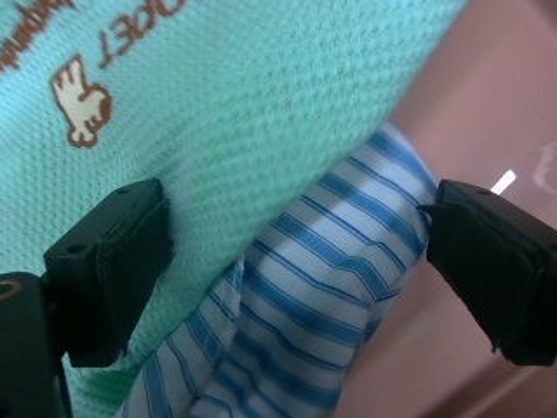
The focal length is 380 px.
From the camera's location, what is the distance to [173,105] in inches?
3.80

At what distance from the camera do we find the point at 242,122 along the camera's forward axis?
0.281 ft

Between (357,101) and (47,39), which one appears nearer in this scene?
(357,101)

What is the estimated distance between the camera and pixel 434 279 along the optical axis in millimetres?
127

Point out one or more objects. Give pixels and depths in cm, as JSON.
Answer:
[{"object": "mint-green knitted garment", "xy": [234, 96], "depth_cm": 8.7}, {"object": "blue-and-white striped cloth", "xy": [321, 279], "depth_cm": 9.5}, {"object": "pink bin wall", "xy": [530, 96], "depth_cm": 11.7}]

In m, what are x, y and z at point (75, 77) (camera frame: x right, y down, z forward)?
(-0.064, -0.041, 0.117)

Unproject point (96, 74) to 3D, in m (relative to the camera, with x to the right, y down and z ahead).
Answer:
(-0.056, -0.042, 0.116)

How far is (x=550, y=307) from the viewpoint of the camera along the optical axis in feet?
0.229

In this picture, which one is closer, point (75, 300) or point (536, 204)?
point (75, 300)

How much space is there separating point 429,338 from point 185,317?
83 mm

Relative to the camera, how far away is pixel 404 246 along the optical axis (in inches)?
3.98

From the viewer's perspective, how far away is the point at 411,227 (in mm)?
102

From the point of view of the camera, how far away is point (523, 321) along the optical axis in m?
0.071

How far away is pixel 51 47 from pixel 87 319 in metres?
0.095

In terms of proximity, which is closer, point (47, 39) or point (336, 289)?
point (336, 289)

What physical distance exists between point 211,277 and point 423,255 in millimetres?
72

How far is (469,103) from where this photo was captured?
0.119 metres
